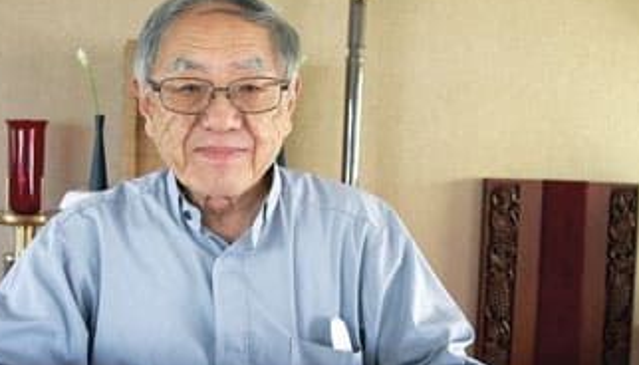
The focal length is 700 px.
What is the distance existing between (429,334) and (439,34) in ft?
6.96

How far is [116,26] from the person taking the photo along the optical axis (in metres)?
2.69

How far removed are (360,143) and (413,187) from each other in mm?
305

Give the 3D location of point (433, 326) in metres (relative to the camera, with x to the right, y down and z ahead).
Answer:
(0.18, 0.23, 1.19)

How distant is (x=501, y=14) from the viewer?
10.4ft

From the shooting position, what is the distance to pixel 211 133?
116cm

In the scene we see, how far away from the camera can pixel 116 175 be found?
8.93 ft

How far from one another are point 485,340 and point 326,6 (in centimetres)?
153

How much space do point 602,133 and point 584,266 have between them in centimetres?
60

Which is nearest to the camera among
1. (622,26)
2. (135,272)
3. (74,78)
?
(135,272)

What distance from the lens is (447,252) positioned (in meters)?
3.13

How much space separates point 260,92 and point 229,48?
0.30 ft

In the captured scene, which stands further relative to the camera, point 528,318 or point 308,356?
point 528,318

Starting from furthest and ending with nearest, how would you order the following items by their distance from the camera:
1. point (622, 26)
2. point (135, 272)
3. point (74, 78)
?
1. point (622, 26)
2. point (74, 78)
3. point (135, 272)

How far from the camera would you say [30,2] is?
259cm

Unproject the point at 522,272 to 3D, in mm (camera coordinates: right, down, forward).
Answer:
(810, 371, 3102)

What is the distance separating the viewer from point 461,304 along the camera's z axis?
3.14 metres

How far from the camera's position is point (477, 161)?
316 cm

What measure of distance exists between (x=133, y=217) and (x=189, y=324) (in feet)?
0.70

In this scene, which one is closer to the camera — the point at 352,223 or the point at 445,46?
the point at 352,223

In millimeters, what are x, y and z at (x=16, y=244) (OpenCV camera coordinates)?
(-1092, 228, 2394)

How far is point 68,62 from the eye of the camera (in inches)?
104
